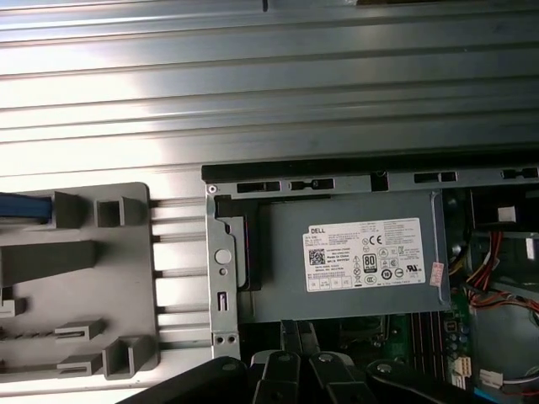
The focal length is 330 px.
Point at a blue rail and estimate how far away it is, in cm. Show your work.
Location: (21, 205)
Opposite edges: (25, 218), (27, 195)
Size in the image = sqrt((27 - 25)^2 + (218 - 195)^2) = 23 px
Physical size: about 2.1 cm
Depth = focal length * physical size / size in the image = 330 * 2.1 / 23 = 30.1 cm
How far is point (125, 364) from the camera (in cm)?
34.3
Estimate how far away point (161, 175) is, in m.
0.38
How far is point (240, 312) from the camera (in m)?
0.21
